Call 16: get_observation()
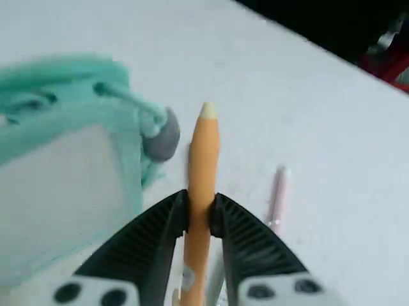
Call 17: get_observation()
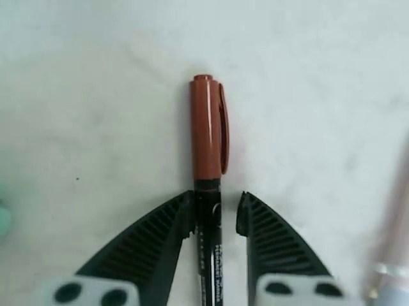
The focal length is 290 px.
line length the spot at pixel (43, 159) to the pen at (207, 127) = 7.8cm
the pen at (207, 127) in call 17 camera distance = 12.9cm
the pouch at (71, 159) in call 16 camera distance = 27.1cm
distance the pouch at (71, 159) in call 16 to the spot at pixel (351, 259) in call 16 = 28.7cm
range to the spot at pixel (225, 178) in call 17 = 14.0cm
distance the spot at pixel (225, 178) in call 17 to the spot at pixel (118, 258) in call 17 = 6.5cm
